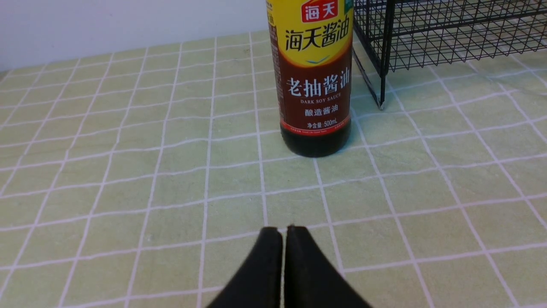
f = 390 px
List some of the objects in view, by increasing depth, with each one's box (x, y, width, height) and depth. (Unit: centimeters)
- dark soy sauce bottle: [267, 0, 86, 157], 26.5 cm
- black wire mesh rack: [354, 0, 193, 109], 48.7 cm

